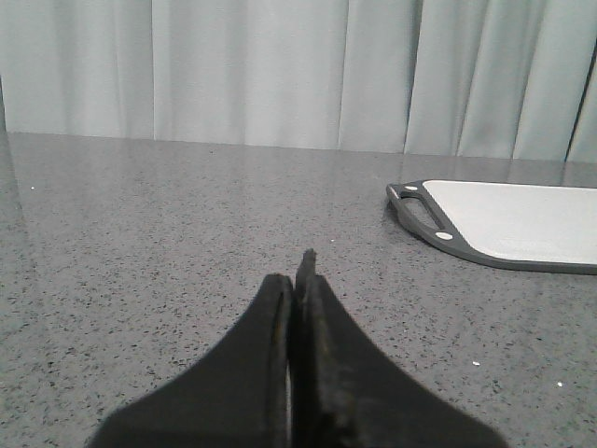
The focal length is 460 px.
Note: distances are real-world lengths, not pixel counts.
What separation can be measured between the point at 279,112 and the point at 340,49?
0.14m

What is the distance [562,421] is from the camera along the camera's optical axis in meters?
0.23

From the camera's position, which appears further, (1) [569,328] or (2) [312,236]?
(2) [312,236]

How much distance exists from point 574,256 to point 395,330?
209 millimetres

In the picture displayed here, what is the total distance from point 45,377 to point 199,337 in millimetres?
80

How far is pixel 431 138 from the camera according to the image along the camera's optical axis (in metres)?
0.77

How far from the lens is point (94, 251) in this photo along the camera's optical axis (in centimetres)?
37.3

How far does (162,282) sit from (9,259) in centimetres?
12.5

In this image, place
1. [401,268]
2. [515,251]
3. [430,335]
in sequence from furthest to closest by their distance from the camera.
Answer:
[515,251] → [401,268] → [430,335]

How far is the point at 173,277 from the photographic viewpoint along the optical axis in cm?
33.9

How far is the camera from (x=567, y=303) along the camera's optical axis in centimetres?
33.3

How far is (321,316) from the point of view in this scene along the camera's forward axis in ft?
0.32

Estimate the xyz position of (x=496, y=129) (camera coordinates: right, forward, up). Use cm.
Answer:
(33.3, 77.6, 12.5)

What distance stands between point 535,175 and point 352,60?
328mm

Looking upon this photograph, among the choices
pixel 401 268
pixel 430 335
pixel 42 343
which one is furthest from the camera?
pixel 401 268

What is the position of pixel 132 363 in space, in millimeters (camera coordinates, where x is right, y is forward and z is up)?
(-90, 249, -87)

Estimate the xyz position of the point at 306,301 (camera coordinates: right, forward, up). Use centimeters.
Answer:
(0.2, 10.9, -2.3)

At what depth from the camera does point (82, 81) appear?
0.74 metres

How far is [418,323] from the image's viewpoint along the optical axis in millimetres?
300

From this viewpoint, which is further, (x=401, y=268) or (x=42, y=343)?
(x=401, y=268)

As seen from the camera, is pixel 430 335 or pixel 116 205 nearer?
pixel 430 335

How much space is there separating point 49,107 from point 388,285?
2.167 ft

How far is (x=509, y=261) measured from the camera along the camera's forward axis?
0.38 metres
